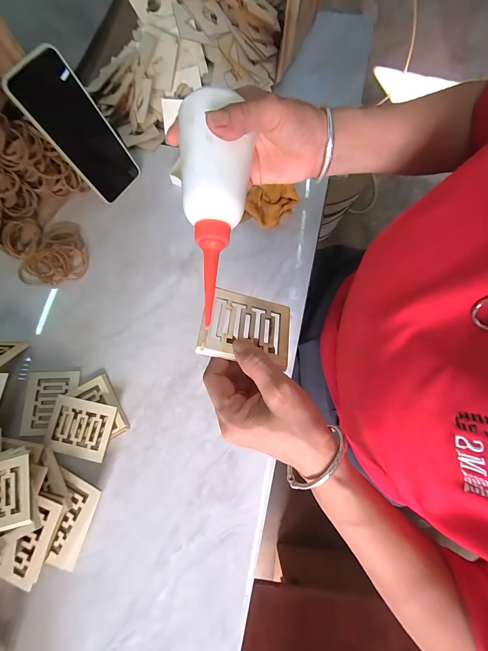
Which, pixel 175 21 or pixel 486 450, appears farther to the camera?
pixel 175 21

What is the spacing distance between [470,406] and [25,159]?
0.58 m

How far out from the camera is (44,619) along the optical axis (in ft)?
1.01

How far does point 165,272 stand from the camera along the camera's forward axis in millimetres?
420

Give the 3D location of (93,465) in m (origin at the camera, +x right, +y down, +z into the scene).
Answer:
(-0.185, 0.172, 0.346)

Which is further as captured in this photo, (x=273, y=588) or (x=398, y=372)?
(x=273, y=588)

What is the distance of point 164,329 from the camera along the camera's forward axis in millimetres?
399

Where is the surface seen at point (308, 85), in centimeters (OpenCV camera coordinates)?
(12.2, -45.3, 52.9)

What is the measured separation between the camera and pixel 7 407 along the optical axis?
36.6 centimetres

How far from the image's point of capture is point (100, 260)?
0.43m

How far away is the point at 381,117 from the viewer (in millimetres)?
256

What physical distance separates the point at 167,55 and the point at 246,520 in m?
0.69

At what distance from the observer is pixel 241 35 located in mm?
465

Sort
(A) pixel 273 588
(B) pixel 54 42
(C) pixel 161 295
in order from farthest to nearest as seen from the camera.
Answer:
(B) pixel 54 42 > (A) pixel 273 588 > (C) pixel 161 295

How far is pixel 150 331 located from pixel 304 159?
28.4 cm

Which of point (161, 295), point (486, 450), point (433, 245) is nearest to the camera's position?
point (486, 450)

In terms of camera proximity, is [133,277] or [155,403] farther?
[133,277]

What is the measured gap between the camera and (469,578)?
19.4 cm

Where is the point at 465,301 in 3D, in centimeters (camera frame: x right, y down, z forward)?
(14.8, -1.6, 18.8)

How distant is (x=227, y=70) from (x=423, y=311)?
0.52 meters

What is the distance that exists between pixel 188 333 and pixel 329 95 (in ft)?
1.76

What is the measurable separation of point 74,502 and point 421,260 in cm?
42.8

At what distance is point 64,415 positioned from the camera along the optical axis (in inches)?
14.16
